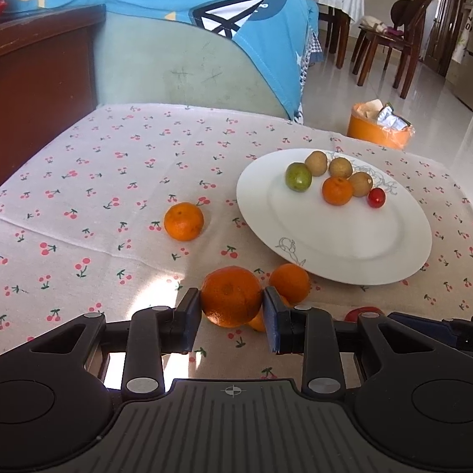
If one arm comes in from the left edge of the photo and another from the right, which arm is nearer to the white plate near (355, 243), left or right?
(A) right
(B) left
(A)

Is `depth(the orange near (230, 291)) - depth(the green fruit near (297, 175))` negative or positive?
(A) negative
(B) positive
(A)

